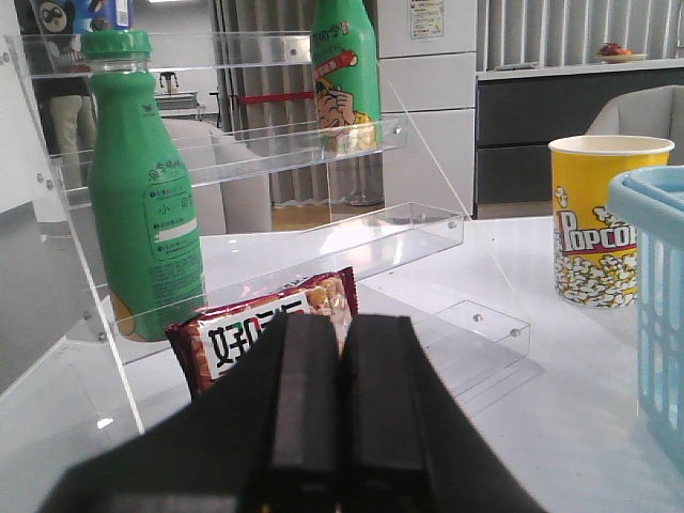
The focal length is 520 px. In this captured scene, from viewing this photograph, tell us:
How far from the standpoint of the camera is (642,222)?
31.7cm

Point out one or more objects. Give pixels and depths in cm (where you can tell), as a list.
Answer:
- clear acrylic shelf rack (353,231)
- yellow popcorn cup (592,219): 55.6 cm
- green plastic bottle (140,204): 33.9 cm
- dark brown snack packet (262,324)

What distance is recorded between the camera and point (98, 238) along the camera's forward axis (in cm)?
36.0

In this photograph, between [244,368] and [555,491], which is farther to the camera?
[555,491]

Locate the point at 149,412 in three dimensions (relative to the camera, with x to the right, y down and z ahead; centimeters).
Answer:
(-16.9, 15.7, 46.2)

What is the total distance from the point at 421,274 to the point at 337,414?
647mm

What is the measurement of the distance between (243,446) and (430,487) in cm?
2.4

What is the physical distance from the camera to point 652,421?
0.388 m

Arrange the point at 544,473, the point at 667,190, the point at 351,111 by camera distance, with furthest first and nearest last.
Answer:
the point at 351,111
the point at 667,190
the point at 544,473

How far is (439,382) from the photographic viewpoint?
0.090 m

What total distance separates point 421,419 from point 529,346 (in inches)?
19.07

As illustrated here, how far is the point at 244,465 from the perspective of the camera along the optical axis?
0.212 feet

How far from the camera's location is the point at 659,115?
5.252 feet

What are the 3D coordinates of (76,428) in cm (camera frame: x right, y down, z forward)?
(-22.4, 16.4, 44.5)

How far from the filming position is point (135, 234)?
1.127ft

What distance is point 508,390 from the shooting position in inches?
17.99

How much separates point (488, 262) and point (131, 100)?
54.8 centimetres

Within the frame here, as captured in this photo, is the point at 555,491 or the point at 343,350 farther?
the point at 555,491
